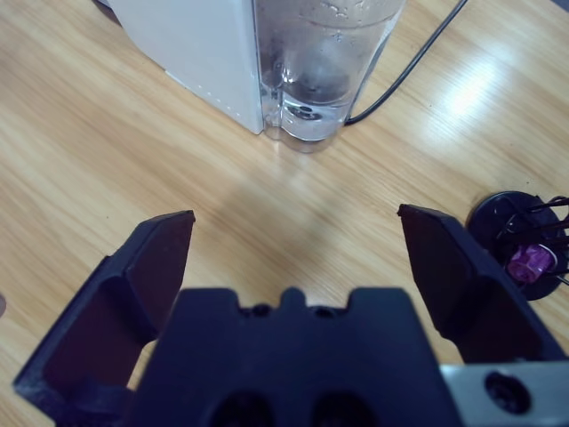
the depth at the purple capsule near (x=530, y=261)? No need to be exact.
Answer: 23 cm.
Taking 20 cm as the threshold, is the spot at pixel (x=433, y=233) beyond it from the camera?
Answer: No.
Under 40 cm from the camera, the spot at pixel (x=336, y=70)?
Answer: Yes.
What's the camera's distance to the spot at pixel (x=438, y=245)? No need to be exact.
Answer: 9 cm.
Camera-wise, the spot at pixel (x=444, y=77) or the spot at pixel (x=492, y=334), which is closer?
Answer: The spot at pixel (x=492, y=334).
Please tell me whether the spot at pixel (x=228, y=63) or the spot at pixel (x=154, y=245) is farther from the camera.
Answer: The spot at pixel (x=228, y=63).
